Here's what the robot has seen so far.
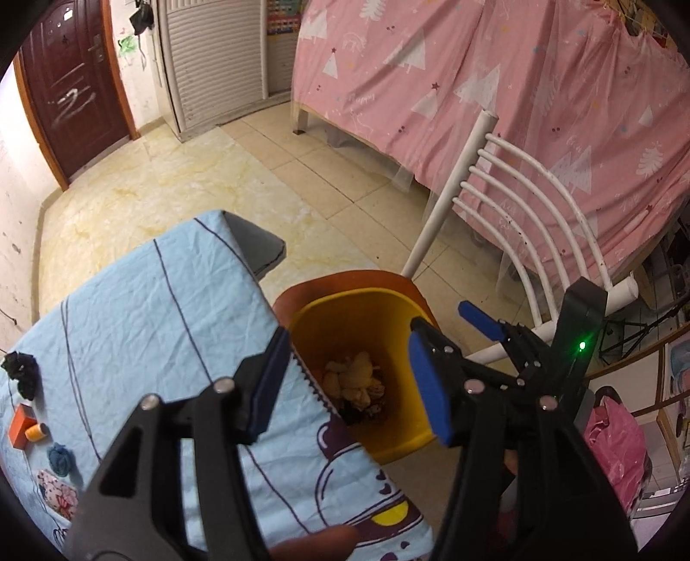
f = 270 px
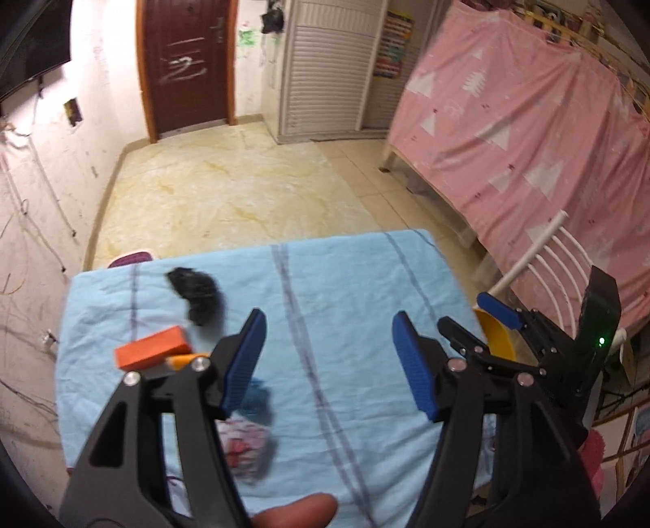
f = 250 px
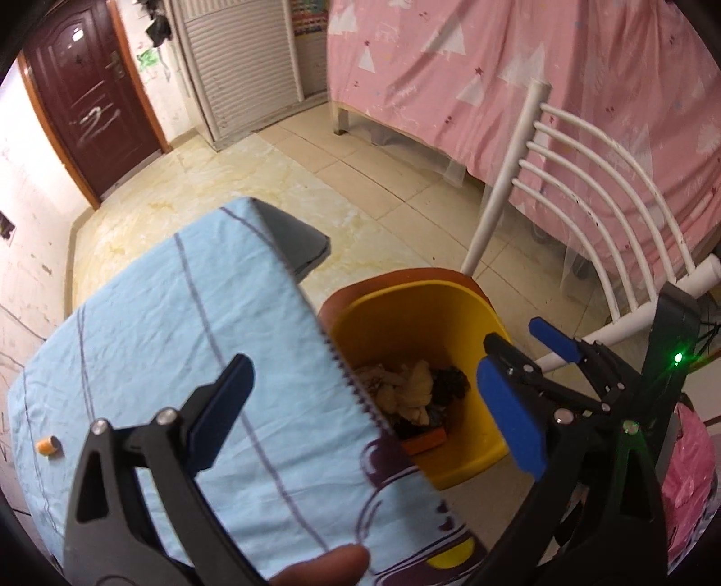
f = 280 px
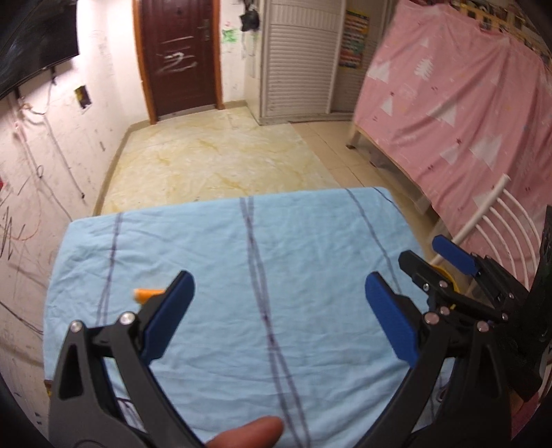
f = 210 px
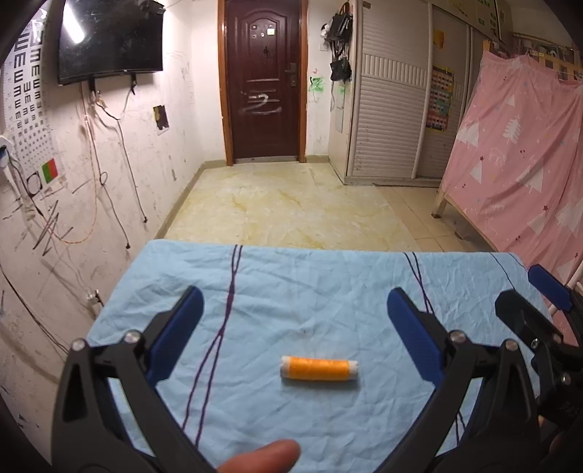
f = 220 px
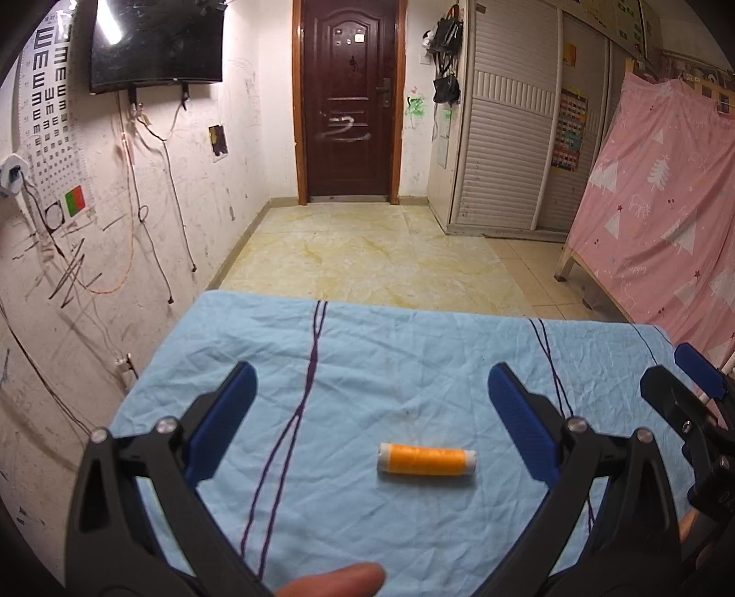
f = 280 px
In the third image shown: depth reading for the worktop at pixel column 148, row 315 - 7.4 in.
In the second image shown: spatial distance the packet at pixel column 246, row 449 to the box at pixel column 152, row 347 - 5.3 in.
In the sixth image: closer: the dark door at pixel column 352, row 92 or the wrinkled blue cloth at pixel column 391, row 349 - The wrinkled blue cloth.
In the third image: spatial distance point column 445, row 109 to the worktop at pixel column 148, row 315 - 48.9 in.
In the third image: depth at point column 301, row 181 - 55.1 in.
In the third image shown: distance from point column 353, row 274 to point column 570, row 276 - 39.0 in.
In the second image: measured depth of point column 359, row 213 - 60.8 in.
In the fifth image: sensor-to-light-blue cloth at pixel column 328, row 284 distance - 8.6 in.
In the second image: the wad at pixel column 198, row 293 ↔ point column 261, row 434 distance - 5.9 in.
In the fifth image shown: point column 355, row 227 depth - 61.1 in.
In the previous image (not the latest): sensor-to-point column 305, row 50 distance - 68.0 in.
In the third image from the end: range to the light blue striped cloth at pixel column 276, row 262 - 9.6 in.
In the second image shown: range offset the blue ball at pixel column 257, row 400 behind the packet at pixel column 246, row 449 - 2.0 in.
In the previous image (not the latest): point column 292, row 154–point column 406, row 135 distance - 51.1 in.
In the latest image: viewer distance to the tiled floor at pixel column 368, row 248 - 72.8 in.
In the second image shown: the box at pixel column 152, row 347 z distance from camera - 7.7 in.
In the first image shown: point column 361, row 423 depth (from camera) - 17.6 in.
